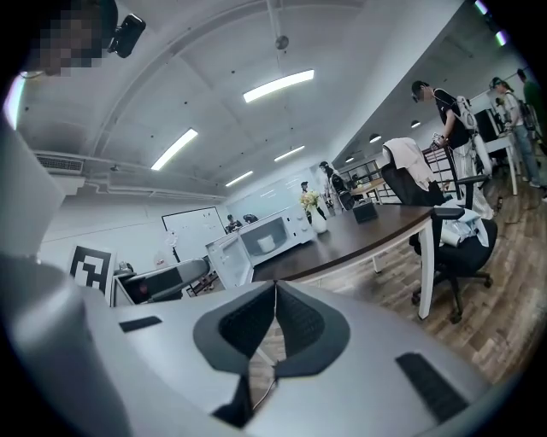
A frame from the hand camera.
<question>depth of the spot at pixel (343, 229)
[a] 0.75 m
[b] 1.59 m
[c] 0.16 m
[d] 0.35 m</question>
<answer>a</answer>
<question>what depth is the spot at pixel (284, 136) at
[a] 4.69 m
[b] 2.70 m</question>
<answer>a</answer>
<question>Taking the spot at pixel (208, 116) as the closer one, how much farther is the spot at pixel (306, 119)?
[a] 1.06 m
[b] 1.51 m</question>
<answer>b</answer>
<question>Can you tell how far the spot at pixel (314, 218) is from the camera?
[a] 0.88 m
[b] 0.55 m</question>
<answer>a</answer>
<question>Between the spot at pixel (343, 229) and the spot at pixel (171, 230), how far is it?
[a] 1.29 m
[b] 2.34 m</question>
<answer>b</answer>
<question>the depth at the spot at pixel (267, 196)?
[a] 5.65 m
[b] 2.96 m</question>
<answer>a</answer>
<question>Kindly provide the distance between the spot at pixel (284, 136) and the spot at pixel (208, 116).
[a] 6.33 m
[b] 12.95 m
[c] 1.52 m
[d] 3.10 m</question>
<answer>d</answer>
